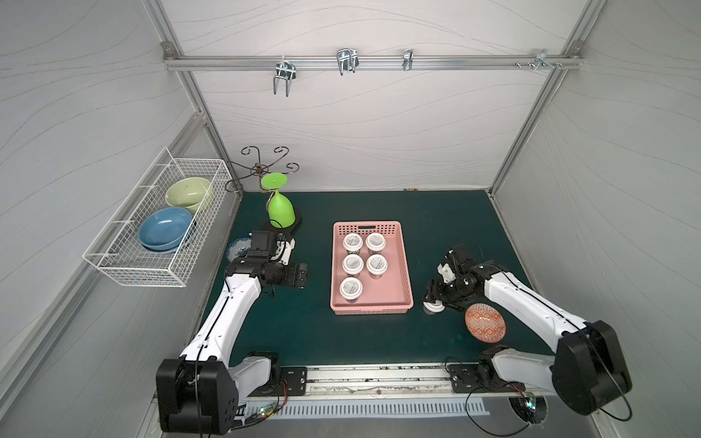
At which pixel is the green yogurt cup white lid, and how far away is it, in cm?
(352, 242), 98.2 cm
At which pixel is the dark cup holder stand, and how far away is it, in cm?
(258, 169), 85.1 cm
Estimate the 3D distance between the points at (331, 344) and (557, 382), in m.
0.565
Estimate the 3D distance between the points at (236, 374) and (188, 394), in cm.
10.9
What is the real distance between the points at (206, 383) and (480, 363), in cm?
61.9
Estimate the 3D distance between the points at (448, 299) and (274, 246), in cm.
49.6
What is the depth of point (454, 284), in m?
0.723
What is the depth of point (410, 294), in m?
0.837
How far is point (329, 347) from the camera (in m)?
0.813
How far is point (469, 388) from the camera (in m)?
0.738
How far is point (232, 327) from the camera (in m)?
0.467
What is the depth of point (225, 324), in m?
0.457
